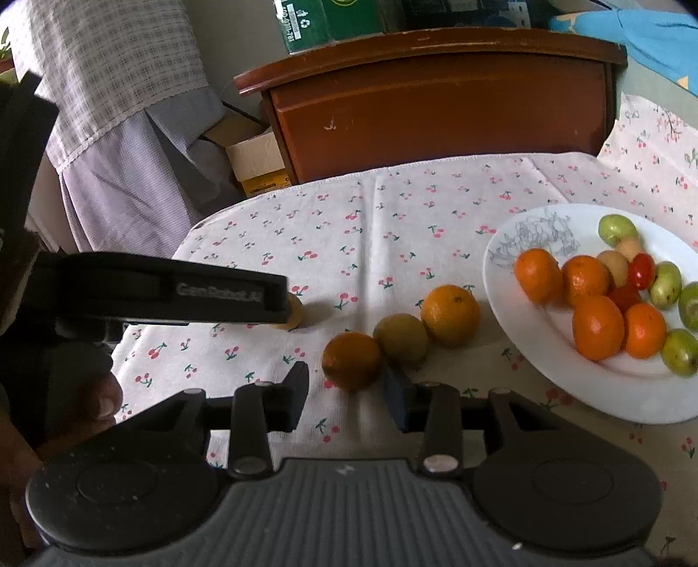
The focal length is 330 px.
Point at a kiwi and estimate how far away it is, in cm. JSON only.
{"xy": [400, 339], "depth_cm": 16.3}
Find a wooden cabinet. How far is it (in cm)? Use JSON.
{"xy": [436, 109], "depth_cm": 32.3}
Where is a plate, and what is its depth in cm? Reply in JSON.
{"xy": [524, 348], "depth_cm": 14.2}
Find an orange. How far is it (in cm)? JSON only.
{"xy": [450, 314], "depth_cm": 16.3}
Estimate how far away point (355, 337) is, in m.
0.161
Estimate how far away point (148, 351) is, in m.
0.231
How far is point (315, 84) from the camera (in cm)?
31.9
